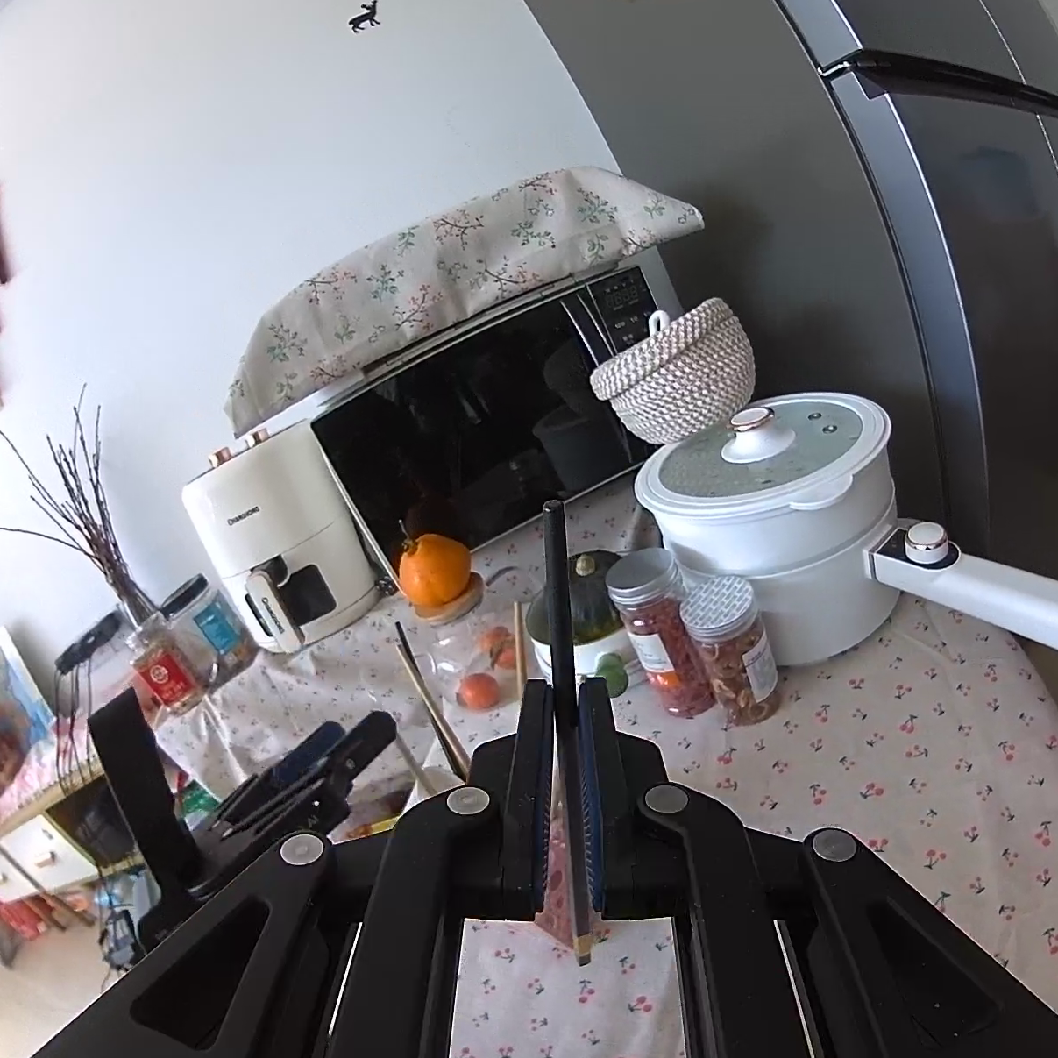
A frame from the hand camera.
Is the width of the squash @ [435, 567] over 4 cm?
yes
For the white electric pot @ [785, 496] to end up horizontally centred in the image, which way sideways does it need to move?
left
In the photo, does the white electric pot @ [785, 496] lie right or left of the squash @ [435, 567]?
right
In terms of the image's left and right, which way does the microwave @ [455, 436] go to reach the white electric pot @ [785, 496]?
right
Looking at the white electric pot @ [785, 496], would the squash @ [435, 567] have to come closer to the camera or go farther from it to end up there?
closer
